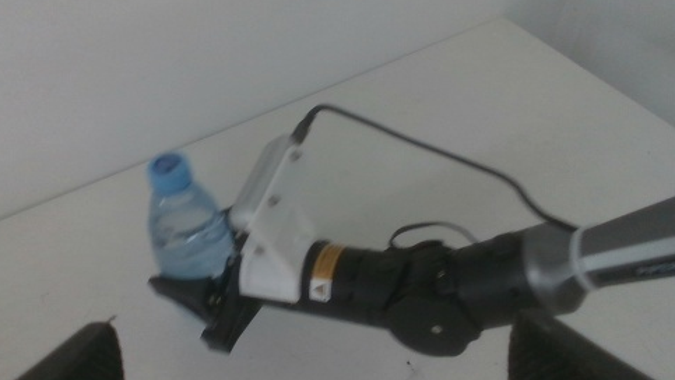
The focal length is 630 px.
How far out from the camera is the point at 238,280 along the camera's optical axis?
1.553 feet

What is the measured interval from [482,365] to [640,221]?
24.3 centimetres

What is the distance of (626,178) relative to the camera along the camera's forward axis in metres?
0.710

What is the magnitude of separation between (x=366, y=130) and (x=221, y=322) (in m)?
0.342

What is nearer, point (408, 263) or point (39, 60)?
point (408, 263)

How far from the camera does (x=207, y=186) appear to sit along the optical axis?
68.0 centimetres

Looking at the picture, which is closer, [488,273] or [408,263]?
[488,273]

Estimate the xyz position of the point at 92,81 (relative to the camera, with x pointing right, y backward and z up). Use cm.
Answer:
(-23.4, -59.6, 10.4)

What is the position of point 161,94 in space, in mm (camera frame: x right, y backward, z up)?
(-184, -655, 100)

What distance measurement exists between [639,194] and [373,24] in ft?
1.162

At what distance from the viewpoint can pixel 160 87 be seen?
0.648 metres

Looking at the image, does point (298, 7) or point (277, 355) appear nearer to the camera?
point (277, 355)

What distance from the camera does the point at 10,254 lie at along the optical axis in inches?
23.99

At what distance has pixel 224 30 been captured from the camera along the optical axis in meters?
0.648

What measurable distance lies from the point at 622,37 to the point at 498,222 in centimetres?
44.8

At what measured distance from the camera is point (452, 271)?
411 millimetres

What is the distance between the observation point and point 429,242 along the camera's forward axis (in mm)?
451

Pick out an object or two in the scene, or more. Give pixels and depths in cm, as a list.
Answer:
- bottle (187,228): 45.0 cm
